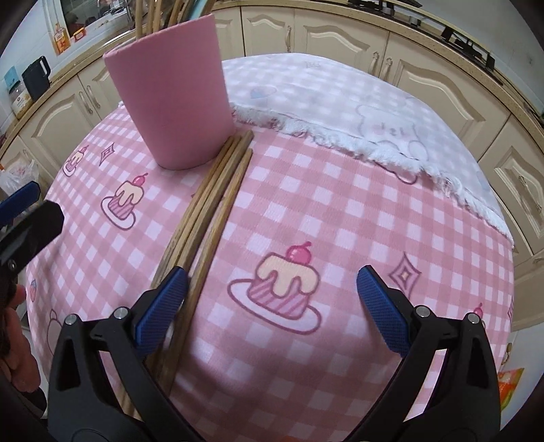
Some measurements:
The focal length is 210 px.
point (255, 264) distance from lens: 12 centimetres
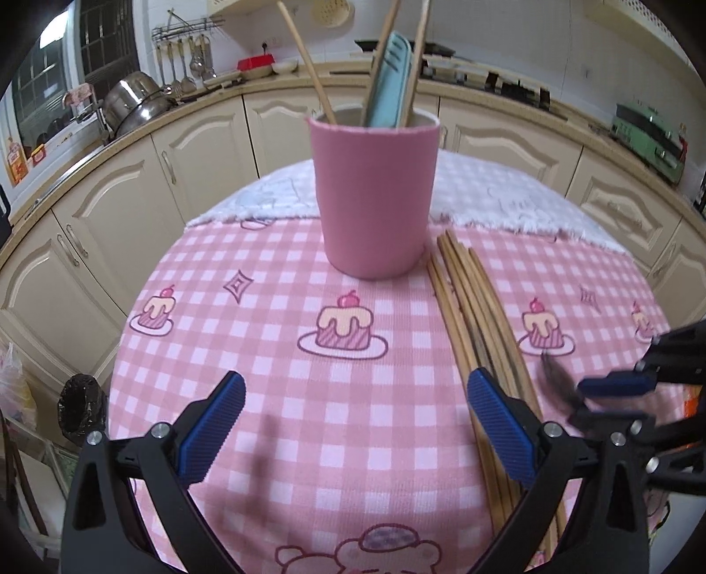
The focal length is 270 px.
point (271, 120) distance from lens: 88 centimetres
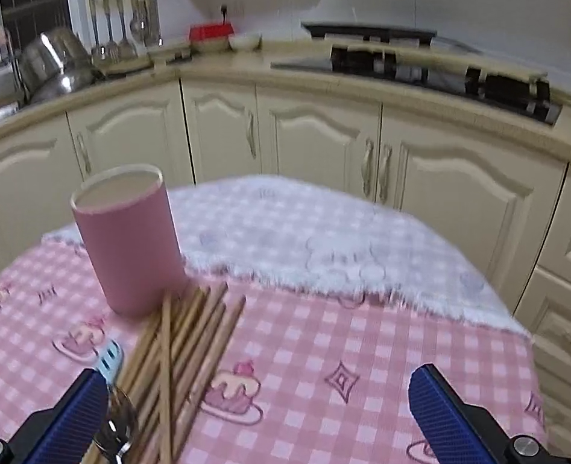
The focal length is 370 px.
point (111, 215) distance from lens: 25 centimetres
